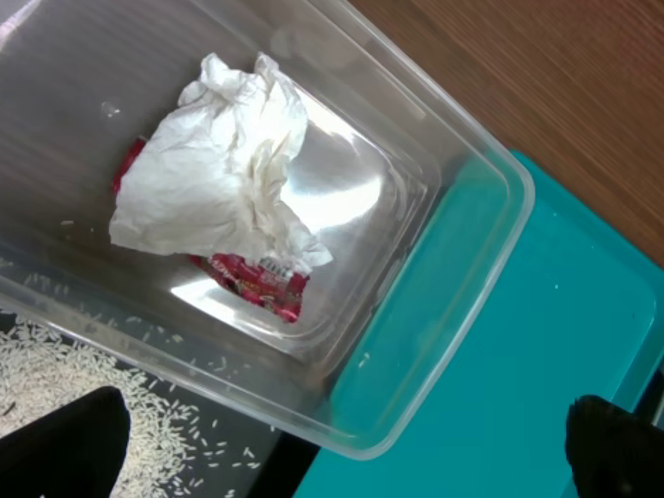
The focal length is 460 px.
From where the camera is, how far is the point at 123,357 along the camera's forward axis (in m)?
0.20

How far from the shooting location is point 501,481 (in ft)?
1.36

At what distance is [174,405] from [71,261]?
11.5 cm

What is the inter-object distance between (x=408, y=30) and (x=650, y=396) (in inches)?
16.31

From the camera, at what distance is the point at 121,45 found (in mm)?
274

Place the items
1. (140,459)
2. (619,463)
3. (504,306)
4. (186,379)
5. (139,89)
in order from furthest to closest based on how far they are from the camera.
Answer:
(504,306) > (140,459) > (139,89) > (186,379) > (619,463)

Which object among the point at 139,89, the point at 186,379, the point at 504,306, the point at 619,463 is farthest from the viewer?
the point at 504,306

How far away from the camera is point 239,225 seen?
0.26m

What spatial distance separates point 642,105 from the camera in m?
0.41

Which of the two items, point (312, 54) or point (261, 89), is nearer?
point (261, 89)

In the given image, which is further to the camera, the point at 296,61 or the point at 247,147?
the point at 296,61

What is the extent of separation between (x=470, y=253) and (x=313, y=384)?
0.15m

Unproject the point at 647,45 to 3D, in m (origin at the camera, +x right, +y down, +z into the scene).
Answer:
(0.285, -0.184, 0.399)

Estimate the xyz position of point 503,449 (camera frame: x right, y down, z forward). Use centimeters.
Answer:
(15.6, 18.2, 40.9)

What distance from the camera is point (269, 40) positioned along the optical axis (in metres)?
0.29

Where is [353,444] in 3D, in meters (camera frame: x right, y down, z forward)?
(0.011, 0.105, 0.245)

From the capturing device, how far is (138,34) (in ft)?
0.90

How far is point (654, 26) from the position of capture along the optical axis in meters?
0.40

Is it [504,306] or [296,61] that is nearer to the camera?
[296,61]

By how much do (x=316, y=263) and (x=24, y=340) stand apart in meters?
0.18

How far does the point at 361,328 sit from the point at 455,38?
0.758 ft

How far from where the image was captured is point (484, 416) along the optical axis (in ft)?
1.30

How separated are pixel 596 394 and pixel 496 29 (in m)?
0.35
